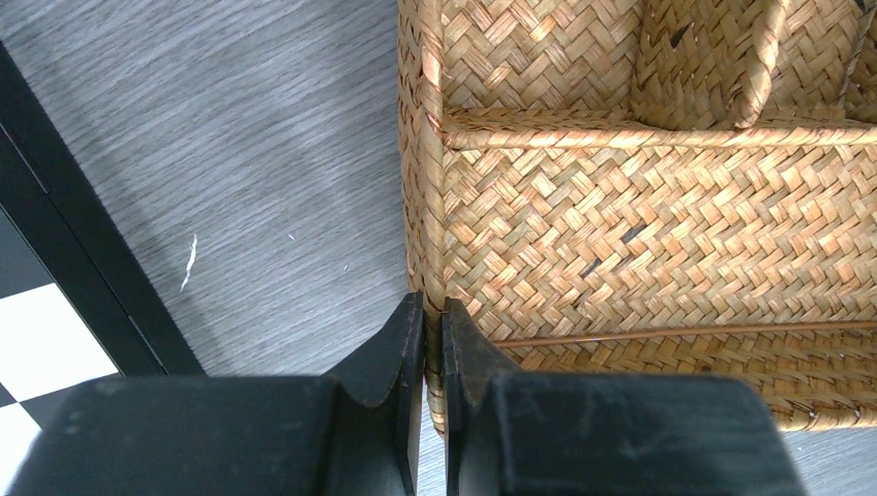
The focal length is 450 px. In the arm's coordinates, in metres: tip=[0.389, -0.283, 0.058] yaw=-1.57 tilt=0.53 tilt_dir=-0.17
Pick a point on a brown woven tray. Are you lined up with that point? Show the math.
Brown woven tray: pixel (637, 144)
Spot straight below the gripper: (421, 263)
Error right in the image ≈ 0.051 m
Error up in the image ≈ 0.055 m
Image right, in the arm's axes = (cos(yaw), sin(yaw)) = (cos(-1.57), sin(-1.57)) = (0.001, -1.000)
Image up, in the arm's axes = (-sin(yaw), cos(yaw)) = (1.000, 0.001)
Move = error right · image right + error up · image up = 0.051 · (0.001, -1.000) + 0.055 · (1.000, 0.001) = (0.055, -0.051) m
Goal = tip + move = (0.389, -0.283) + (0.055, -0.051) = (0.444, -0.334) m
Distance to move = √(0.055² + (-0.051)²) = 0.075 m
Lined up (within 0.02 m)? 0.075 ≥ 0.02, so no
